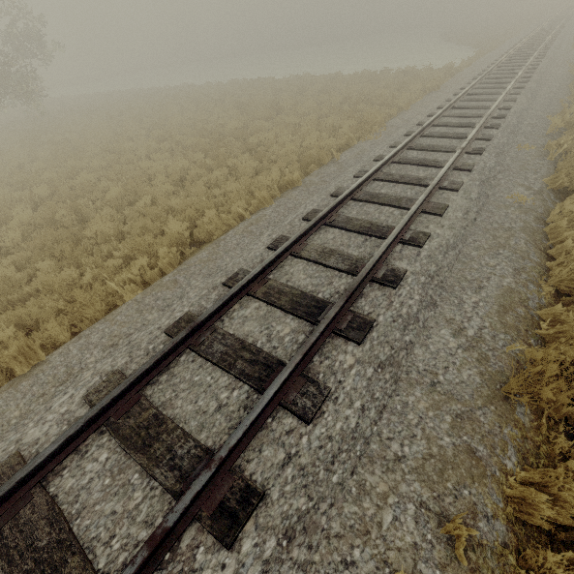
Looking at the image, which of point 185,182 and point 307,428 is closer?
point 307,428

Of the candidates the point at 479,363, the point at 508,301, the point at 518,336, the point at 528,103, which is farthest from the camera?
the point at 528,103

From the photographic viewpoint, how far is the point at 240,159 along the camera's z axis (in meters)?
11.3

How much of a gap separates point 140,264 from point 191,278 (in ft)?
5.08

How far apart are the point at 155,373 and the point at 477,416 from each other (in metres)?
3.75

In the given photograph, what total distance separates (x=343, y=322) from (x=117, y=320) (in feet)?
12.0

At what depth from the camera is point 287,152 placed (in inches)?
428

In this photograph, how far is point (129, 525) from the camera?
279 cm

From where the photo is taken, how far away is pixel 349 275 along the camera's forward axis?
508 centimetres

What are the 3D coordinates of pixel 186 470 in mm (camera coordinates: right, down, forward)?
(-980, 1779, 3032)

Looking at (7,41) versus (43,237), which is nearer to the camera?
(43,237)

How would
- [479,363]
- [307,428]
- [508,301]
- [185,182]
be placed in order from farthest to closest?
[185,182], [508,301], [479,363], [307,428]

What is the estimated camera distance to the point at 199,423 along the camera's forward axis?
3441mm

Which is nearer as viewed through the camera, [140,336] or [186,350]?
[186,350]

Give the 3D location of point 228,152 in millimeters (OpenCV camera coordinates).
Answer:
(-2358, -5437, 12328)

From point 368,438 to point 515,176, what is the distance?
749cm

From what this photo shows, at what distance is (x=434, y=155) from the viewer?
28.2ft

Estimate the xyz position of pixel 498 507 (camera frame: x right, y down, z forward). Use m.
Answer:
(1.92, 2.01, 2.90)

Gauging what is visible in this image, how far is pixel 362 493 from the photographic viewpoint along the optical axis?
2.93m

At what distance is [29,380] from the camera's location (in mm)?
4341
